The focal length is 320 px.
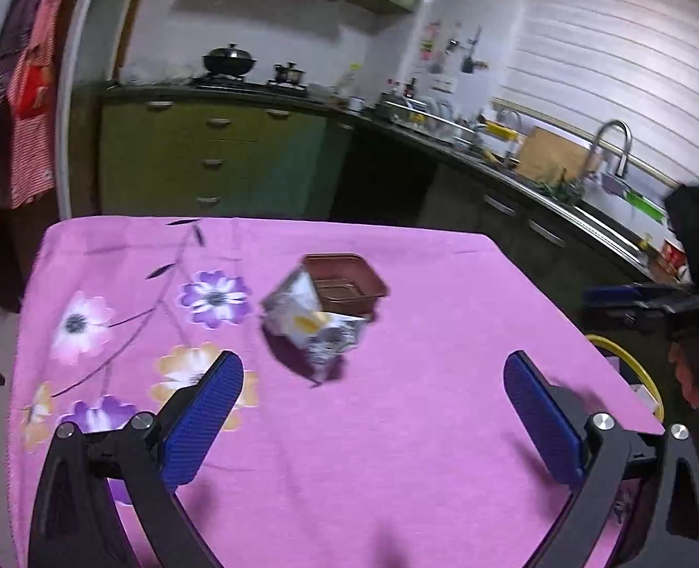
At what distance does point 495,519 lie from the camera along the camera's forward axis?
14.4cm

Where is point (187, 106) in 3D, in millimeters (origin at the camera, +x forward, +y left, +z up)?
(1231, 816, 850)

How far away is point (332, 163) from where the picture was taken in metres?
1.68

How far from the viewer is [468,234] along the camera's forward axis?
48.5 centimetres

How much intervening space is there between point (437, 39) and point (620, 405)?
216.4cm

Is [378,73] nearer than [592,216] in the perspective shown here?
No

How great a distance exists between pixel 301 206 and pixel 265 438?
1899mm

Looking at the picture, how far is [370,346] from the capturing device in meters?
0.26

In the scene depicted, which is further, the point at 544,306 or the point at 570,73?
the point at 570,73

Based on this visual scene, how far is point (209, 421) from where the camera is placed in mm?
83

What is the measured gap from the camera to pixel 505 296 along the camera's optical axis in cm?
38.7

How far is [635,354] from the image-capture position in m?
0.57

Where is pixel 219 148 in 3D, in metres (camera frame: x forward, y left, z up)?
(1.456, 0.695, 0.698)

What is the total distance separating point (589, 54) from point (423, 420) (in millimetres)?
1757

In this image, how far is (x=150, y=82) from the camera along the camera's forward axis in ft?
3.99

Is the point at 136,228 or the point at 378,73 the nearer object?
the point at 136,228

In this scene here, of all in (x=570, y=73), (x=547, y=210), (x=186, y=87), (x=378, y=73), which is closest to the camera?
(x=547, y=210)

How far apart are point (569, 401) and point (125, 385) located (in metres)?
0.23

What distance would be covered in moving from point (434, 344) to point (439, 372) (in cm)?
3.4

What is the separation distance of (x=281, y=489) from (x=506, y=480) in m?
0.15

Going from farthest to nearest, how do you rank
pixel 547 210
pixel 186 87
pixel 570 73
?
pixel 186 87 > pixel 570 73 > pixel 547 210

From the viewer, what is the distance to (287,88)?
5.354 ft

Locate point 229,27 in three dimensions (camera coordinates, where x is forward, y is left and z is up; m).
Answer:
(1.407, 0.802, 1.592)
